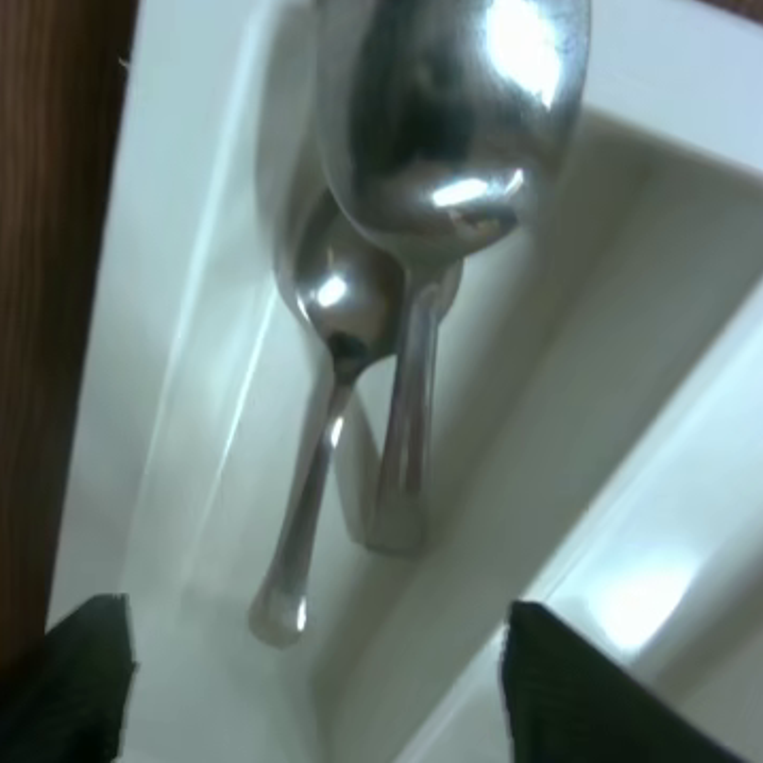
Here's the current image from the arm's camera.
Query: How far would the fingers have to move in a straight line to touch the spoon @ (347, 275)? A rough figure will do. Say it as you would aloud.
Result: ten centimetres
